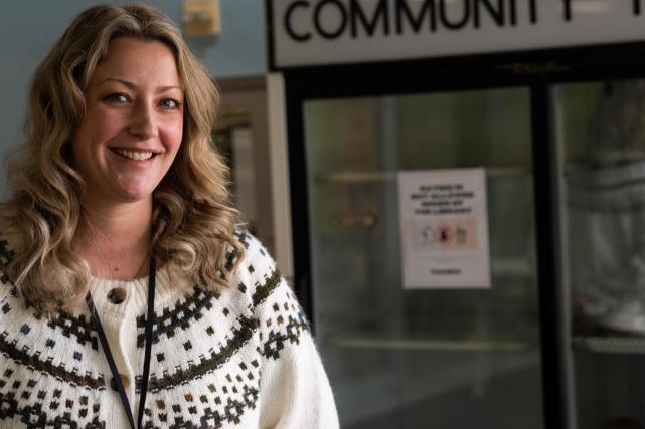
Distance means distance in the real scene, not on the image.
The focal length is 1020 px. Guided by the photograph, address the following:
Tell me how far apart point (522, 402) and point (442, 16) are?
4.59 ft

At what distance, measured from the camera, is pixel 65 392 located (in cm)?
168

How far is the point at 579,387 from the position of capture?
3280mm

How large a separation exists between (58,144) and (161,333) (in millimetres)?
362

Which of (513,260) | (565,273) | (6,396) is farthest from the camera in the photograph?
(513,260)

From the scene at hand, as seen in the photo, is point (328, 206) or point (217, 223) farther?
point (328, 206)

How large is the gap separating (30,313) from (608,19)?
5.37 ft

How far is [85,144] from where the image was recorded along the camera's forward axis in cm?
174

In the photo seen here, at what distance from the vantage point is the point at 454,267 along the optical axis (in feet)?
9.77

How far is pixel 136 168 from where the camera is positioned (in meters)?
1.72

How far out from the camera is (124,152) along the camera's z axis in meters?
1.72

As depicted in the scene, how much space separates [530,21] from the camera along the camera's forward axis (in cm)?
267

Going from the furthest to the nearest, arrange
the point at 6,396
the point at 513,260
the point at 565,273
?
the point at 513,260 > the point at 565,273 > the point at 6,396

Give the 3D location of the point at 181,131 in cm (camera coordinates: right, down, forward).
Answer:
(-25, -15, 181)

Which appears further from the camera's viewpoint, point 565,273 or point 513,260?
point 513,260

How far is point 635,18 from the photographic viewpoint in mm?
2561

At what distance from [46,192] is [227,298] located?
364 millimetres

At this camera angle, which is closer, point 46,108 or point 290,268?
point 46,108

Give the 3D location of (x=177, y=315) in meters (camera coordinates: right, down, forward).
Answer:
(-0.25, 0.18, 1.78)

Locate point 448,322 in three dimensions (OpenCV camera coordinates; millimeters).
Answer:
(439, 376, 3542)

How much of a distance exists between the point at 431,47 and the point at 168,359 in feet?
4.48

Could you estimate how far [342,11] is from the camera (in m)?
2.86

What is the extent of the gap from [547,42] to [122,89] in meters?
1.33
